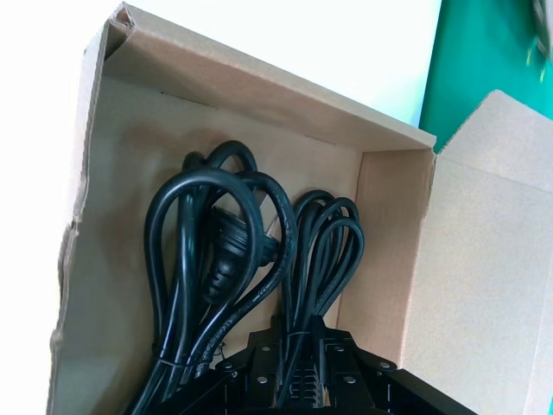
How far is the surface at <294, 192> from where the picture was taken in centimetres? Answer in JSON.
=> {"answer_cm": 19.6}
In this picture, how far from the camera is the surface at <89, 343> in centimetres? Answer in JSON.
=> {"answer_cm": 14.1}
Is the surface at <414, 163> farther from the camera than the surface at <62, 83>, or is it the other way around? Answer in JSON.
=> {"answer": "surface at <414, 163>"}
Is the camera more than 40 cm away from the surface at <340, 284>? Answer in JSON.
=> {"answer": false}
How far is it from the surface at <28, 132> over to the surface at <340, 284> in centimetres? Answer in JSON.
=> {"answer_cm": 15.9}
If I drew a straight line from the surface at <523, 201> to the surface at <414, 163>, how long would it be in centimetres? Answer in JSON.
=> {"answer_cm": 9.9}
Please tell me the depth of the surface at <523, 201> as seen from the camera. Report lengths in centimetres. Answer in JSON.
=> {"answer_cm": 23.5}
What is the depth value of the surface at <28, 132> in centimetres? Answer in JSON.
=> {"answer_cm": 12.1}
